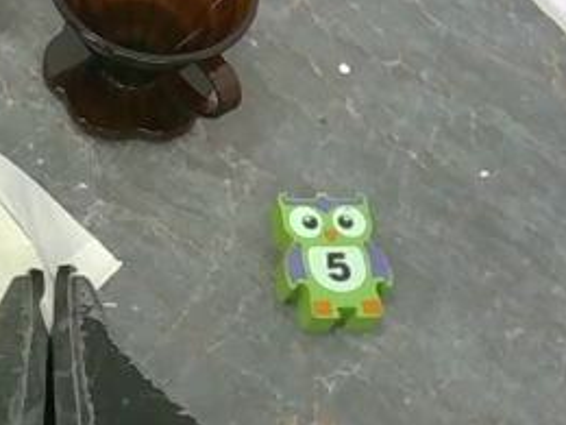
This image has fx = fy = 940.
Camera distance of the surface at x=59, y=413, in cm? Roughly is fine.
9 cm

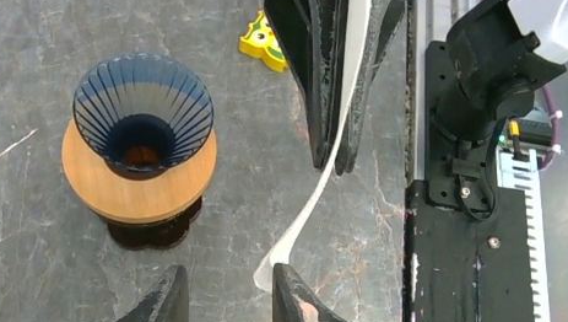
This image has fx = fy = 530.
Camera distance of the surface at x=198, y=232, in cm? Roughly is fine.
48 cm

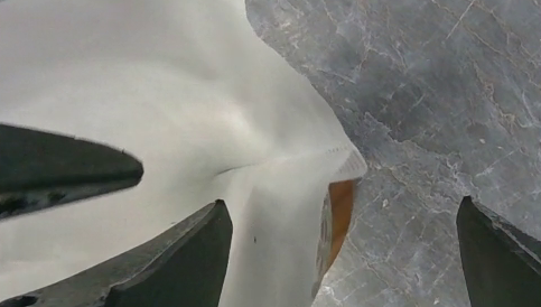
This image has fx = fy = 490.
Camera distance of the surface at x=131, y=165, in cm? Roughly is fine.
12 cm

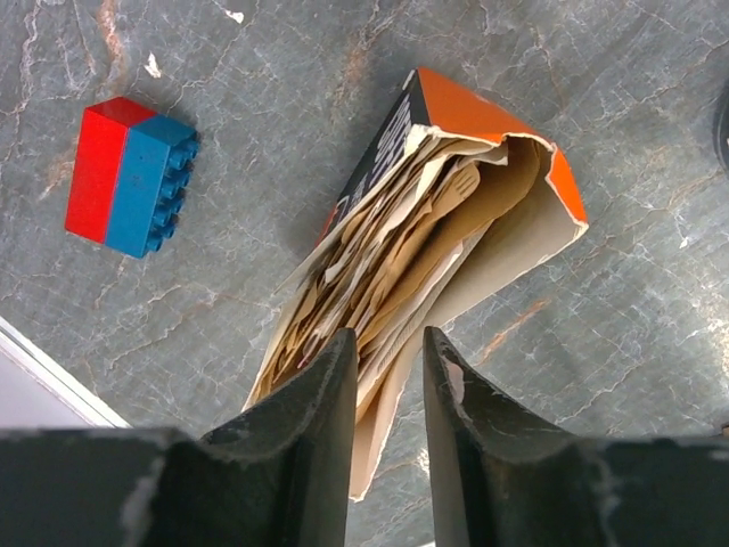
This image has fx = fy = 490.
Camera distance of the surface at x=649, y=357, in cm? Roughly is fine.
30 cm

